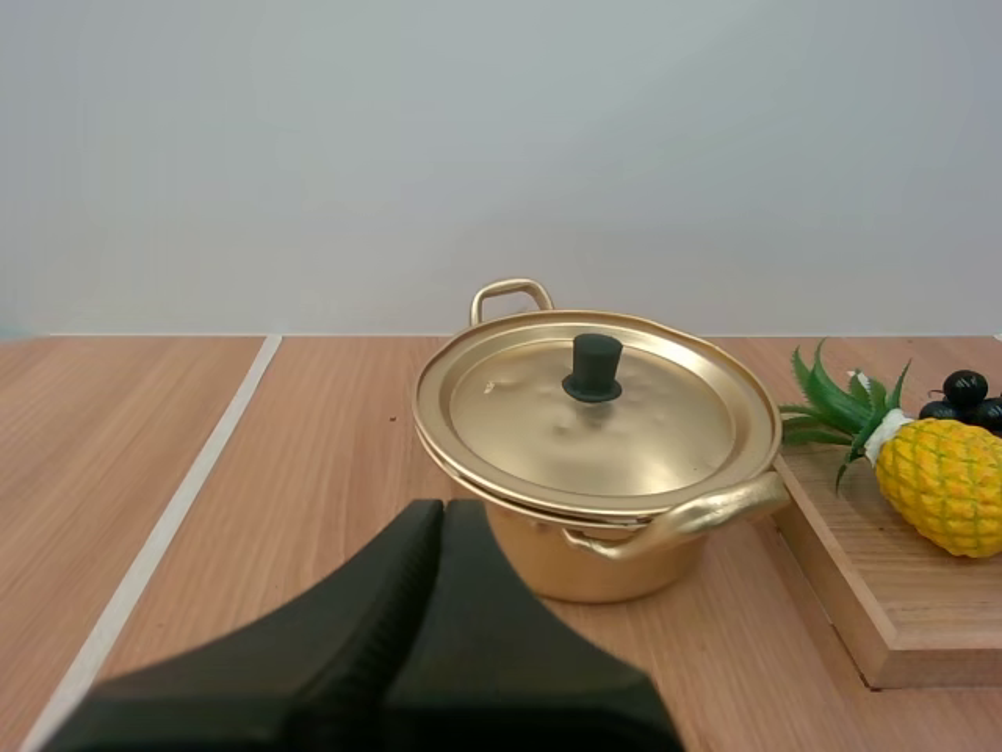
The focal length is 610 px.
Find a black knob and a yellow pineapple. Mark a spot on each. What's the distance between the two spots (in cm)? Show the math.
Black knob: at (592, 368), depth ~ 27.3 cm
Yellow pineapple: at (940, 478), depth ~ 27.4 cm
Difference across the image ~ 16.6 cm
Depth difference = 27.4 - 27.3 = 0.1 cm
Straight-line distance = sqrt(difference across the image**2 + depth difference**2) = sqrt(16.6**2 + 0.1**2) = 16.6 cm
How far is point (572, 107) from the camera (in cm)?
41.0
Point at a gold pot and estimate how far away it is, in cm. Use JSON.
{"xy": [603, 455], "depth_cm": 25.1}
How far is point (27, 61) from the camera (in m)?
0.379
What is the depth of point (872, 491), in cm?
33.2
